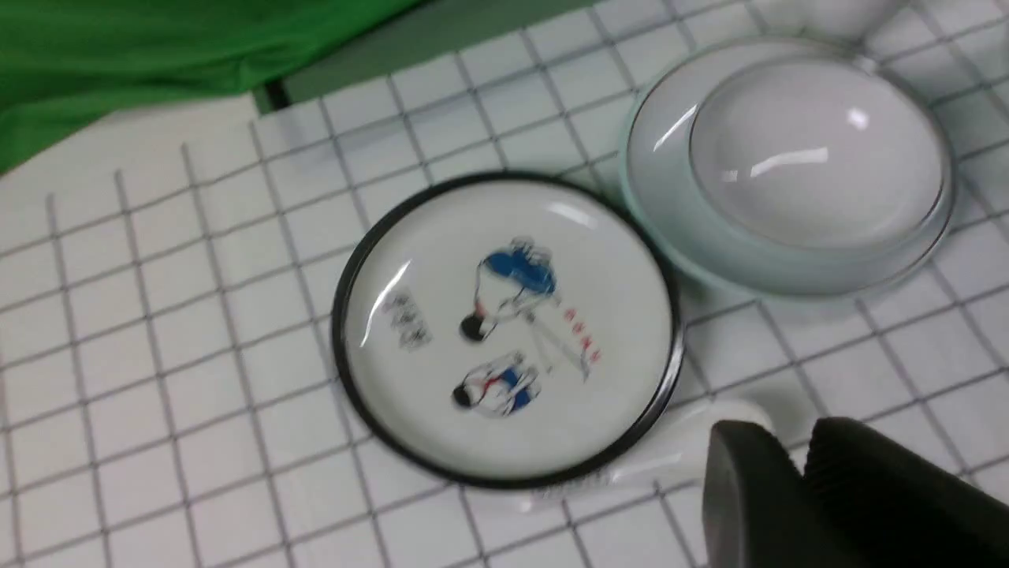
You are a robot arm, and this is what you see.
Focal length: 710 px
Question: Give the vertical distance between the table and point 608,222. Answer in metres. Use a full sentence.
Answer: Measured up from the table, point 608,222 is at 0.017 m.

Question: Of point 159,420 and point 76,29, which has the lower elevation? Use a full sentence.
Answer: The one that's lower is point 159,420.

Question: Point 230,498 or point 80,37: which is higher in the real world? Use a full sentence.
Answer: Of point 230,498 and point 80,37, point 80,37 is higher.

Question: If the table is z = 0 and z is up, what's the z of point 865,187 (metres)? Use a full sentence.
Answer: Measured up from the table, point 865,187 is at 0.016 m.

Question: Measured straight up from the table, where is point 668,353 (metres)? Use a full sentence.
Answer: Measured up from the table, point 668,353 is at 0.019 m.

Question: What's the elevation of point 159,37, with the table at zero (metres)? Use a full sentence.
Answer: Measured up from the table, point 159,37 is at 0.033 m.

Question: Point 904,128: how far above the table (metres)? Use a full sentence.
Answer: Measured up from the table, point 904,128 is at 0.030 m.

